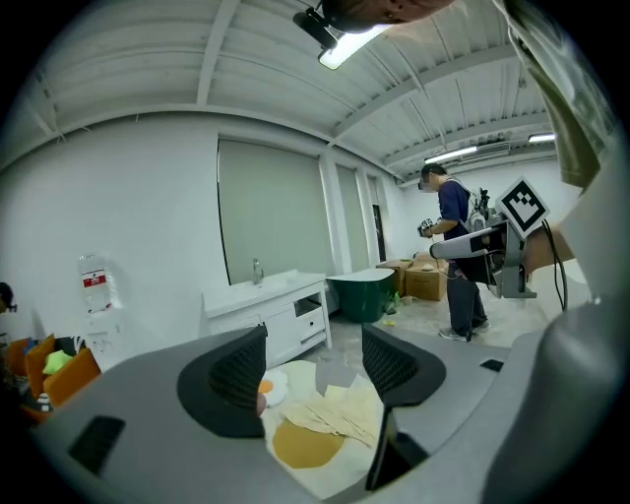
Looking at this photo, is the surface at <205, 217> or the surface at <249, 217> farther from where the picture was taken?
The surface at <249, 217>.
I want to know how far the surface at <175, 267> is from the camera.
Approx. 1.01 meters.
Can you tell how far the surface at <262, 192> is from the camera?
Approx. 1.65 meters.
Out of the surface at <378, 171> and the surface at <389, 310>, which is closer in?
The surface at <389, 310>.
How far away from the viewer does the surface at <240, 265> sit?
Approx. 1.48 meters.
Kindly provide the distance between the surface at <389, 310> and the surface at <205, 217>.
Approx. 2.52 meters.
